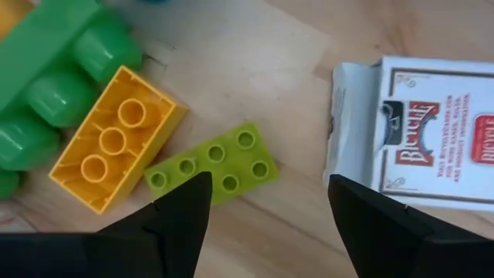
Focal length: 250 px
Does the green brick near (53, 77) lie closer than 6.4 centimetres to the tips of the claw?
no

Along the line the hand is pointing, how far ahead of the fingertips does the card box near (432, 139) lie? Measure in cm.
The approach depth from the fingertips to the card box near (432, 139) is about 1.0 centimetres.

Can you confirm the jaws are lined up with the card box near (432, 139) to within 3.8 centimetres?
no

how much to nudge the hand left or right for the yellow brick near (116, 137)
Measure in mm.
The left-right offset of the yellow brick near (116, 137) with respect to the end effector is 73 millimetres left.

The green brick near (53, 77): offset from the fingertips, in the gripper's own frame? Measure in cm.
The TCP reaches the green brick near (53, 77) after a tool-frame translation of 10.0 centimetres left, 4.3 centimetres up and 2.1 centimetres forward.

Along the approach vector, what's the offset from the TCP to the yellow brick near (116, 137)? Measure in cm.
Only counting the approach direction, the yellow brick near (116, 137) is forward of the fingertip plane by 1.7 centimetres.

